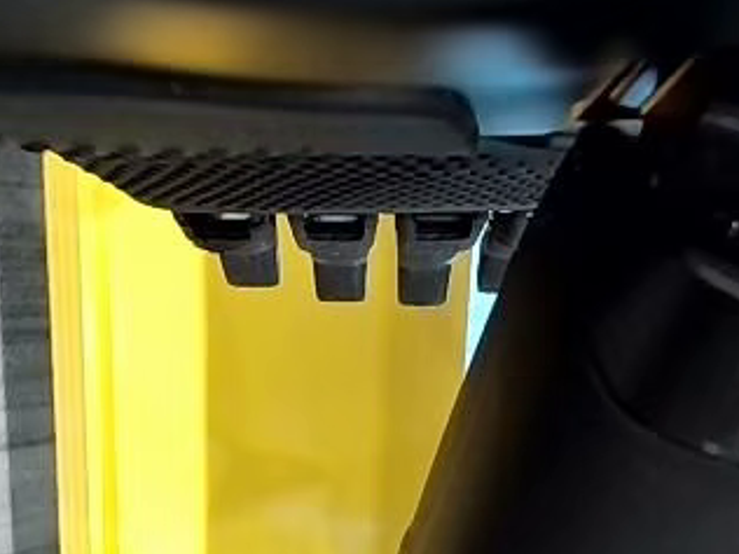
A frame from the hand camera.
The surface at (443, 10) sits 52mm from the camera.
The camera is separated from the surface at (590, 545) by 57mm.
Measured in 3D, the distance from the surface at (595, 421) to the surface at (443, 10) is 32mm.
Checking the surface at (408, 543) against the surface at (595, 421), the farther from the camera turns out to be the surface at (408, 543).
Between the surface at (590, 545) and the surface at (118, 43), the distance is 56mm.
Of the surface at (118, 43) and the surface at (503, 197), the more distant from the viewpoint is the surface at (503, 197).
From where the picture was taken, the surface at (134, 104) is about 65mm away.
